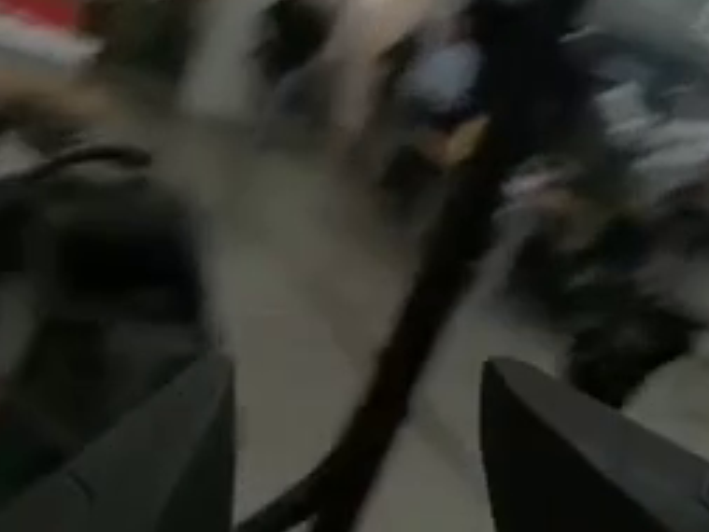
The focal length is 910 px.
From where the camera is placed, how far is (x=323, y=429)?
3203 mm

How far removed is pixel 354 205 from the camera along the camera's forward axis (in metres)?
5.731

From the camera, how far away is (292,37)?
5.544 m

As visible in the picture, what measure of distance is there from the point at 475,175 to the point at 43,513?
673mm

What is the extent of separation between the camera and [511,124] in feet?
2.299

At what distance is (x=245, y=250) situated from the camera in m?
4.553

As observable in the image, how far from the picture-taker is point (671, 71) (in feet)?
15.992

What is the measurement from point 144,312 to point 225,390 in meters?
0.310

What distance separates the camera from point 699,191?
4.916 m

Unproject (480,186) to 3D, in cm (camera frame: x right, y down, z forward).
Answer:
(9.8, -6.3, 72.2)

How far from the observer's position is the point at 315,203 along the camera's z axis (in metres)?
5.702

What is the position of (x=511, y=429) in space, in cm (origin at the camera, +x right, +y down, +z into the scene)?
(1.6, 1.7, 9.8)

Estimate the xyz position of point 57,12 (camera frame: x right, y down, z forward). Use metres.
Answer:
(-0.895, -0.762, 2.650)

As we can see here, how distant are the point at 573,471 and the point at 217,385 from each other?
0.036 m

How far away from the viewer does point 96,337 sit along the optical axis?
372 millimetres

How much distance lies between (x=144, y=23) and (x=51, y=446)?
17.041ft
